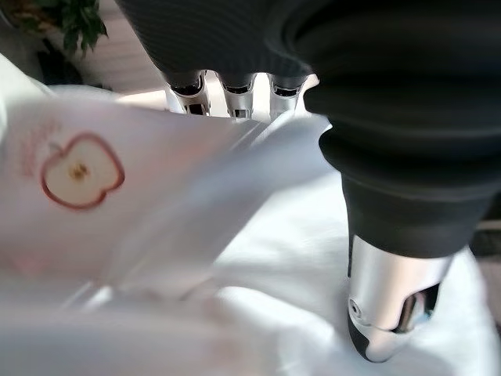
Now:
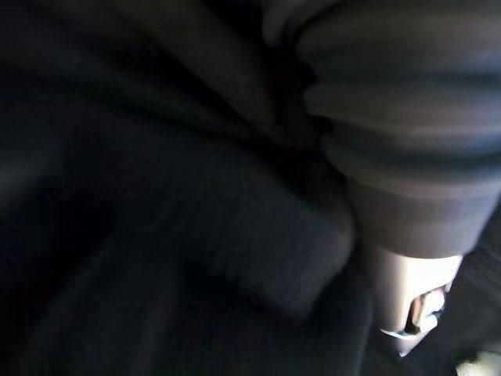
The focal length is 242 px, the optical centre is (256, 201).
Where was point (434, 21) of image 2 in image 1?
[302, 147]
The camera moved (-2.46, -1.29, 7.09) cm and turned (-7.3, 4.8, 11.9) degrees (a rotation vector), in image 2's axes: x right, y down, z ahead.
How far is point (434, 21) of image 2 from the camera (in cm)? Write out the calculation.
Match in image 1: (302, 147)
Lens distortion: small
With the camera's turn undone = (302, 147) rotated by (7.3, -4.8, -11.9) degrees = (267, 108)
Shift in x = 267 - 434 = -167 px
Pixels from centre = 267 - 256 = 11 px
Depth = (focal length * move right - pixels from centre * move ahead) / shift = (242 * (-2.46) - 11 * 7.09) / (-167) = (-595.32 - 77.99) / (-167) = -673.31 / (-167) = 4.0 cm
